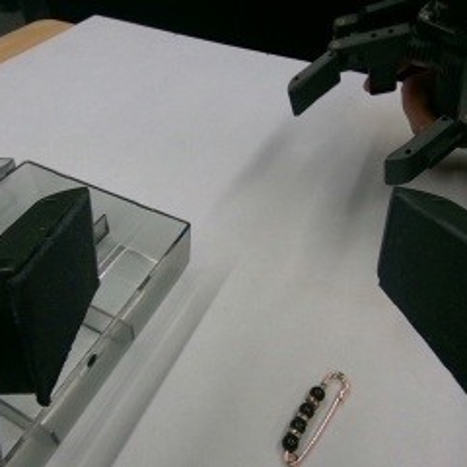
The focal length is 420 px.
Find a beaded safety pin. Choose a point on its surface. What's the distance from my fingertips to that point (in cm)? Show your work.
Where the fingertips would meet: at (246, 241), depth: about 11.2 cm
Beaded safety pin: at (292, 446), depth: about 19.4 cm
Forward = object depth - fingertip depth = 19.4 - 11.2 = 8.2 cm
Right of the fingertips: about 2.9 cm
Down from the fingertips: about 9.6 cm
Distance = sqrt(forward^2 + right^2 + down^2) = sqrt(8.2^2 + 2.9^2 + 9.6^2) = 13.0 cm
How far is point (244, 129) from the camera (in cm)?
38.8
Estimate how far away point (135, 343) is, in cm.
23.5
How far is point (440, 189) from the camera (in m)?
0.334
